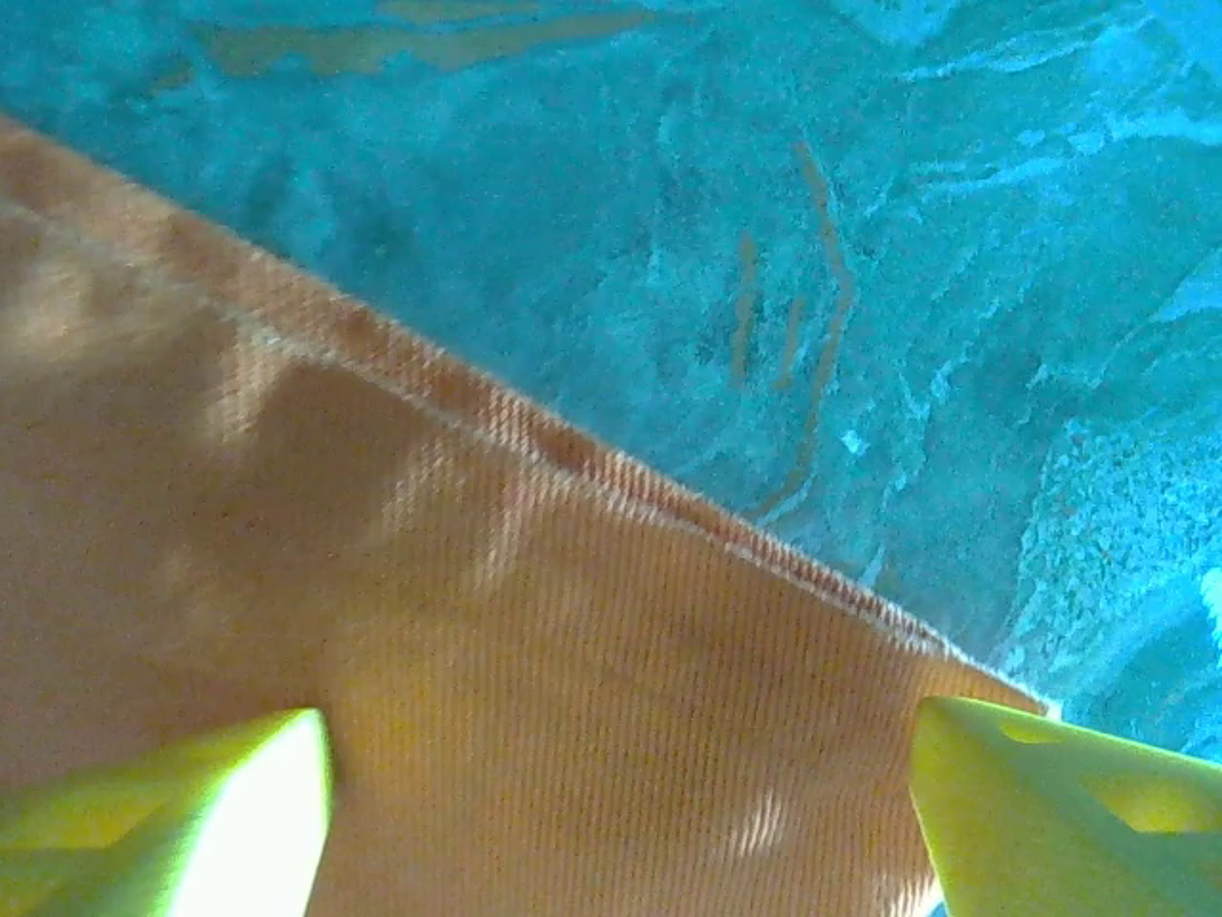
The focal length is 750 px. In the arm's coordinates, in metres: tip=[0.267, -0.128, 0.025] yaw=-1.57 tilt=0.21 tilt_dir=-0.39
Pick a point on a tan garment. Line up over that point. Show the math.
Tan garment: at (600, 702)
Going straight down, the gripper lands at: (616, 705)
Offset right in the picture ≈ -0.002 m
Offset up in the picture ≈ 0.001 m
Picture right, in the arm's axes = (cos(yaw), sin(yaw)) = (cos(-1.57), sin(-1.57)) = (0.001, -1.000)
Picture up, in the arm's axes = (-sin(yaw), cos(yaw)) = (1.000, 0.001)
Move = offset right * picture right + offset up * picture up = -0.002 * (0.001, -1.000) + 0.001 * (1.000, 0.001) = (0.001, 0.002) m
Target = tip + move = (0.267, -0.128) + (0.001, 0.002) = (0.268, -0.126) m
Distance to move = sqrt(0.001^2 + 0.002^2) = 0.002 m
Lined up before moving (within 0.02 m)? 0.002 < 0.02, so yes
